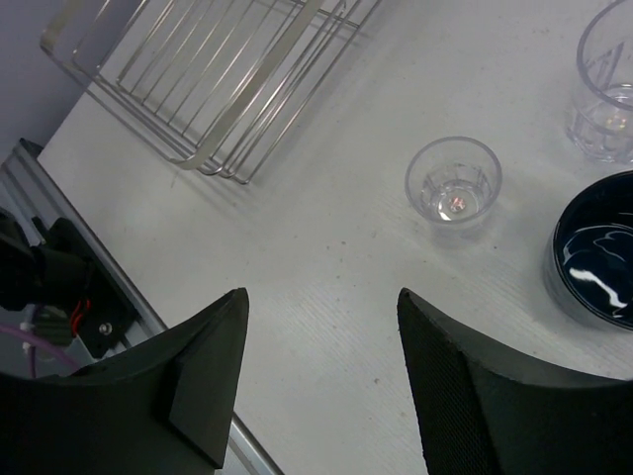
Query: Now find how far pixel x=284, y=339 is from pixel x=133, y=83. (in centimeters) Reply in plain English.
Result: Taking depth into account, pixel x=133, y=83 and pixel x=284, y=339 are 41.9 cm apart.
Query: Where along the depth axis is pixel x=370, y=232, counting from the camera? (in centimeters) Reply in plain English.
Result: The z-distance from the camera to pixel x=370, y=232 is 34.8 cm.
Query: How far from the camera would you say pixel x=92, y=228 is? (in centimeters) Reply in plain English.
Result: Measured from the camera, pixel x=92, y=228 is 49.3 cm away.
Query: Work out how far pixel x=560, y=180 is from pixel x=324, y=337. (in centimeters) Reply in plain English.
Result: Measured in 3D, the distance from pixel x=560, y=180 to pixel x=324, y=337 is 22.9 cm.
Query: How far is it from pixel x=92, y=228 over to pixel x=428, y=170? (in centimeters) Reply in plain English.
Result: The direct distance between pixel x=92, y=228 and pixel x=428, y=170 works out to 42.3 cm.
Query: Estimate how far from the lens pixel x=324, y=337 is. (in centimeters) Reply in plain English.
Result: Seen from the camera, pixel x=324, y=337 lies at a depth of 34.1 cm.
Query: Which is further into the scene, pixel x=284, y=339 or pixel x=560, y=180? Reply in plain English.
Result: Looking at pixel x=284, y=339 and pixel x=560, y=180, the one further back is pixel x=284, y=339.
